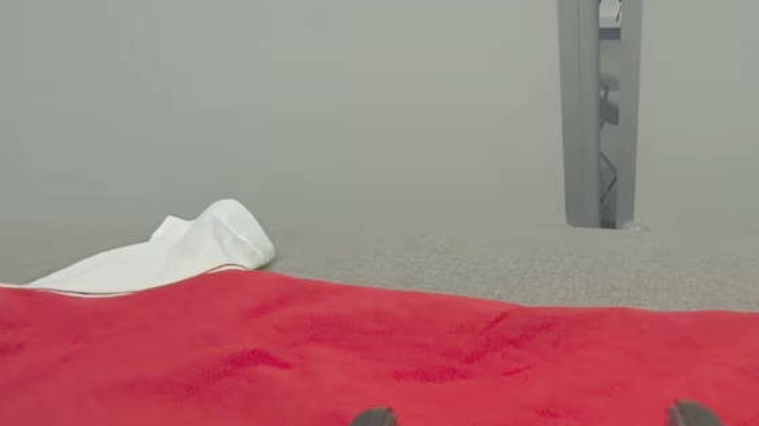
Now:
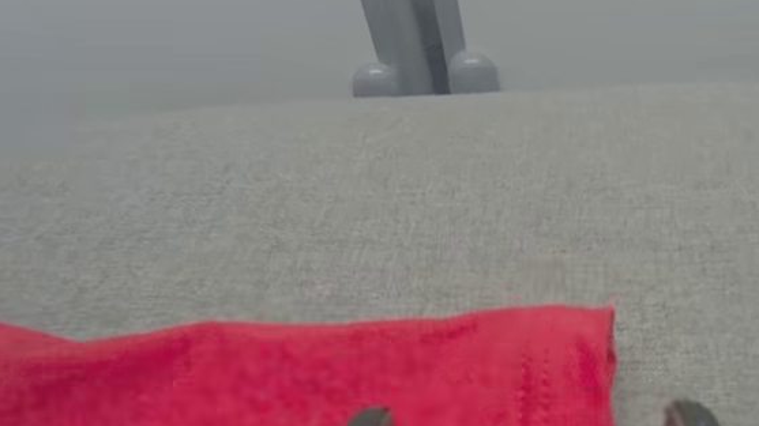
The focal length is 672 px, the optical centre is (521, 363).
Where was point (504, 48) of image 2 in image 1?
[661, 219]
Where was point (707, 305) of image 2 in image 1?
out of view
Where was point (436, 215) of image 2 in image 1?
[709, 281]
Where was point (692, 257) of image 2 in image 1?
out of view
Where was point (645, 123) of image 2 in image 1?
out of view
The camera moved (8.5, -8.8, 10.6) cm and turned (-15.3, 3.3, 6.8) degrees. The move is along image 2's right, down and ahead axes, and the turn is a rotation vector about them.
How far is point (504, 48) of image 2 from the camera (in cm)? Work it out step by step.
In image 1: (661, 219)
Lens distortion: small
Without the rotation = (661, 219) rotated by (15.3, -3.3, -6.8) degrees = (602, 2)
Shift in x = 602 - 504 = 98 px
Pixels from centre = 602 - 521 = 81 px
Depth = (focal length * move right - pixels from centre * move ahead) / shift = (672 * 8.5 - 81 * 10.6) / 98 = (5712 - 858.6) / 98 = 4853.4 / 98 = 49.5 cm
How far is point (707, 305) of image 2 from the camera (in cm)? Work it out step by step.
In image 1: out of view, so can't triangulate
Depth by eye: about 15.8 cm
